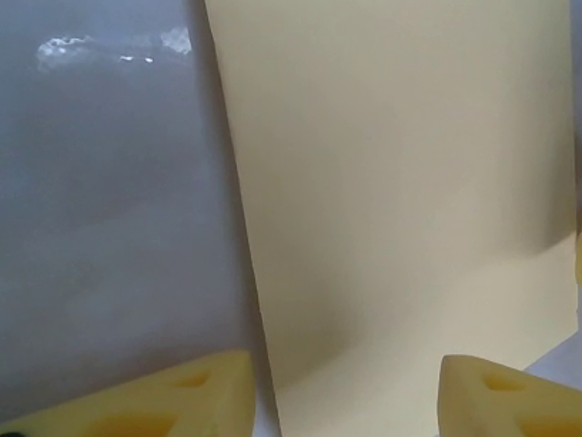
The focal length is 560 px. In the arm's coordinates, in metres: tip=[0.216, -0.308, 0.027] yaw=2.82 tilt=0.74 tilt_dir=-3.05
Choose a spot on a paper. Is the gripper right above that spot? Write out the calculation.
Paper: pixel (395, 113)
Going straight down, the gripper lands at: (299, 348)
Offset right in the image: about 0.022 m
Offset up in the image: about 0.043 m
Image right, in the arm's axes = (cos(yaw), sin(yaw)) = (cos(2.82), sin(2.82)) = (-0.949, 0.316)
Image up, in the arm's axes = (-sin(yaw), cos(yaw)) = (-0.316, -0.949)
Move = offset right * image right + offset up * image up = 0.022 * (-0.949, 0.316) + 0.043 * (-0.316, -0.949) = (-0.034, -0.034) m
Goal = tip + move = (0.216, -0.308) + (-0.034, -0.034) = (0.182, -0.342) m
Length of the move = sqrt((-0.034)^2 + (-0.034)^2) = 0.048 m
Lined up (within 0.02 m)? 0.048 >= 0.02, so no
